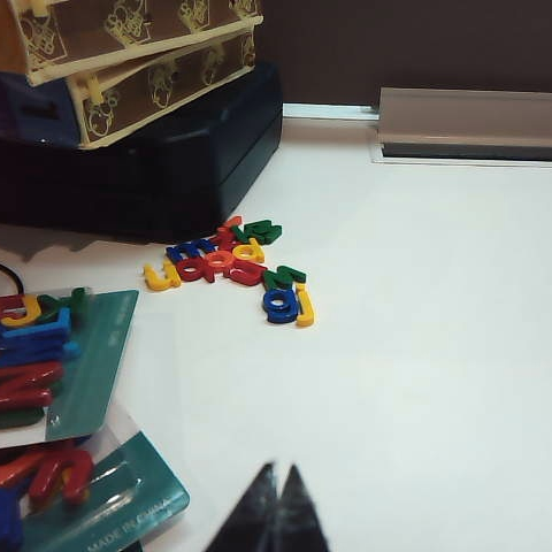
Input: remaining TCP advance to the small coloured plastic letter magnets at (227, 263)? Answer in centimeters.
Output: Still 27.9 cm.
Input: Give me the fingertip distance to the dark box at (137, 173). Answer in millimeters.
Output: 335 mm in a straight line.
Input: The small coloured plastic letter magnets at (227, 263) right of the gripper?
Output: no
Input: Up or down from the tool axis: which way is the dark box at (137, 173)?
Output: Move the gripper down.
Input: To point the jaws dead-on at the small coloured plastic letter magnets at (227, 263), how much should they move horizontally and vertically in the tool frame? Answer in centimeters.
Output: Shift 7.0 cm left and 10.0 cm down.
